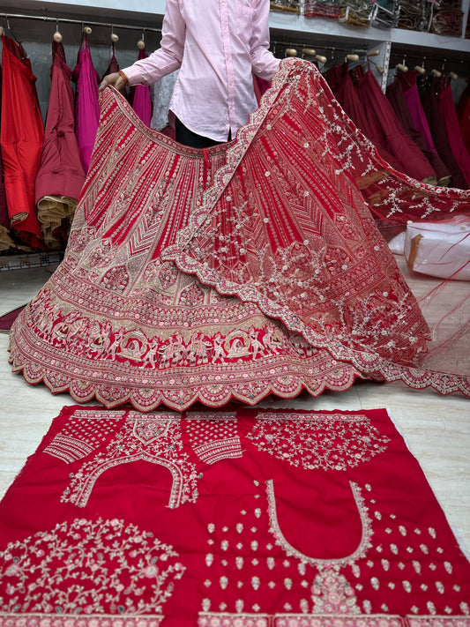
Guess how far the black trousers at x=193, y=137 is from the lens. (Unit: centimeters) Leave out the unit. 271.5
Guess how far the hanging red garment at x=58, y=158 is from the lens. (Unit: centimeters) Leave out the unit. 334.1
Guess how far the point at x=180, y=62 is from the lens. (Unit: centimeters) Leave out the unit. 272.9
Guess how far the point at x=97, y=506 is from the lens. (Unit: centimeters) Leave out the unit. 184.9
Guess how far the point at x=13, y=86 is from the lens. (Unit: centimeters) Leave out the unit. 335.5
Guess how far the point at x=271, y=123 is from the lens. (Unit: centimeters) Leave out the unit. 244.0
